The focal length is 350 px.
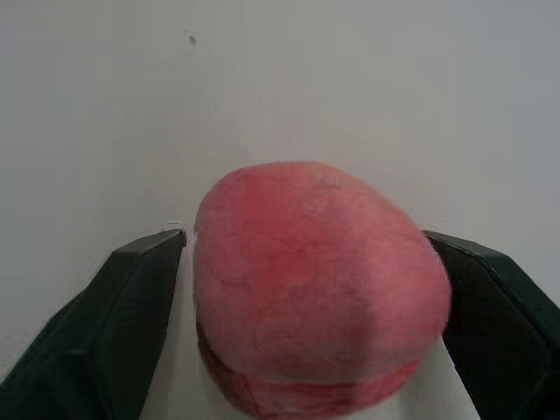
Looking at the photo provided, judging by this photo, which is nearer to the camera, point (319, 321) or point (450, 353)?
point (319, 321)

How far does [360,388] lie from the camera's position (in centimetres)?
6.4

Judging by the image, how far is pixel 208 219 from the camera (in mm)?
78

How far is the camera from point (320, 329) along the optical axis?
60 mm

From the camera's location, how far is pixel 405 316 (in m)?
0.063

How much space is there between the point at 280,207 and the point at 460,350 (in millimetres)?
54

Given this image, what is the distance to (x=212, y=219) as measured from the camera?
7.8 cm

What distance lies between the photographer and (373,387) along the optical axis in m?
0.065

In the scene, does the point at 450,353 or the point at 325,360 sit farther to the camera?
the point at 450,353

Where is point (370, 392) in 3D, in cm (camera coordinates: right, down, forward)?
(1.8, 3.5, 6.5)

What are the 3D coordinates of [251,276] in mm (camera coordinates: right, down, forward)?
(-4, 13, 65)

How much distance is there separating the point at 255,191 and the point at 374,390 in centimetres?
4.7

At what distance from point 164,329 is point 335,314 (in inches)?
1.89

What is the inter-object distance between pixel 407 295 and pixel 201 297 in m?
0.040

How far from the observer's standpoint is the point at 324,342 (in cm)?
6.0

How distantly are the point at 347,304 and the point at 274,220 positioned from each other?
2.2 cm

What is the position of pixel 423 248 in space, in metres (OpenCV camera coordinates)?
(0.031, 0.008, 0.072)

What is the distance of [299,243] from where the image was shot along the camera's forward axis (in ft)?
0.218

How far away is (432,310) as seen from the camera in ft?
0.219
